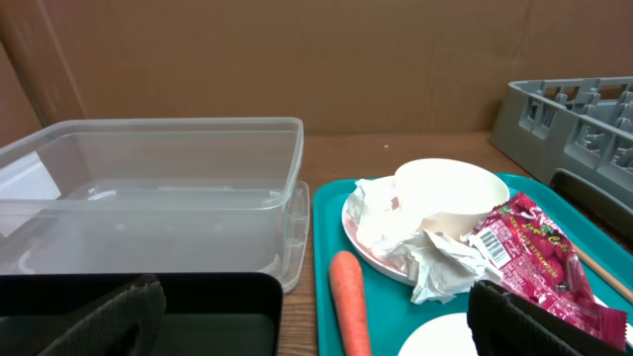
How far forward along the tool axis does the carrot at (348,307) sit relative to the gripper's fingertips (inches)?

4.6 inches forward.

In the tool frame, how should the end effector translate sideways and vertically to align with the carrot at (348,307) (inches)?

It's 1.0 inches to the right and 5.3 inches down in the gripper's frame.

